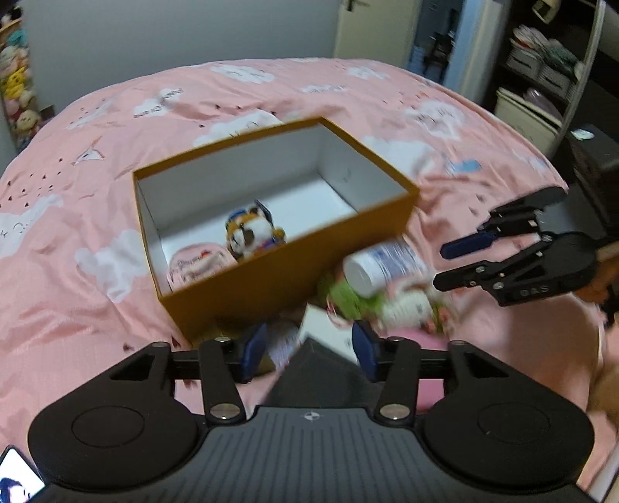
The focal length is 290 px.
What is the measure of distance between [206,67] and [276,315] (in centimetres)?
96.3

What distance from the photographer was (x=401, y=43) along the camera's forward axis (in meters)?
2.054

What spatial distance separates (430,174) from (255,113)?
0.398 metres

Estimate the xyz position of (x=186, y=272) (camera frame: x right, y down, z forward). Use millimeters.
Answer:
(-143, 16, 313)

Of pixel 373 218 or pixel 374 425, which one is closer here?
pixel 374 425

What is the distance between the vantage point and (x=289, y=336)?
31.5 centimetres

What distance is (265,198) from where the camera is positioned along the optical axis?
45.5cm

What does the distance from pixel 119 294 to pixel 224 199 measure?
219 mm

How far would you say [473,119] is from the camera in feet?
2.315

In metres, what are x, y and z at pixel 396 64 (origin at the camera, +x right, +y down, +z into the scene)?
(0.825, -1.865, 2.223)

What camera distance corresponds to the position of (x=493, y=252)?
1.046 feet

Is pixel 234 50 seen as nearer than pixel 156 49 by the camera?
No

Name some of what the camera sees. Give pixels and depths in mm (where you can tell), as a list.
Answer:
- pink cloud-print bedspread (96, 216): 387 mm
- white door (371, 27): 1817 mm
- red panda plush (252, 234): 330 mm
- blue label (382, 263): 286 mm
- small pink pouch (197, 266): 320 mm
- white card (329, 336)

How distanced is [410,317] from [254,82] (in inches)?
35.02

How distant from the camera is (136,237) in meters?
0.357

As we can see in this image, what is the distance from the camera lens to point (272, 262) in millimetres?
256

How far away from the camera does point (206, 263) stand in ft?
1.055

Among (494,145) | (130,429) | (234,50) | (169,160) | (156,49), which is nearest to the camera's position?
(130,429)
